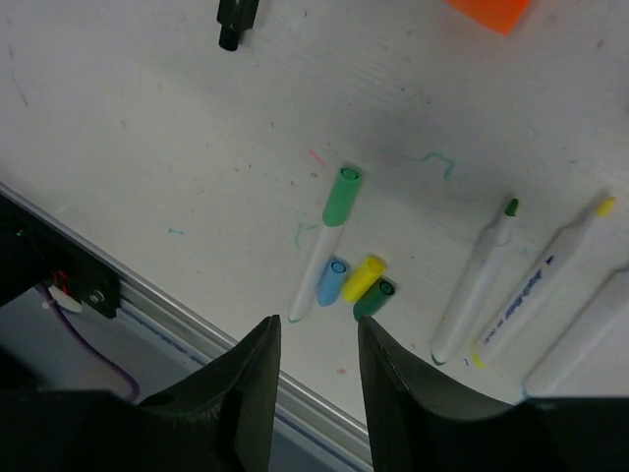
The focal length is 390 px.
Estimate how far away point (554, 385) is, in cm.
20.4
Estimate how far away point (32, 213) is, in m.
0.362
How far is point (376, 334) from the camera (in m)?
0.116
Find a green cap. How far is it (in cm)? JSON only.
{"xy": [348, 182], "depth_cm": 18.6}
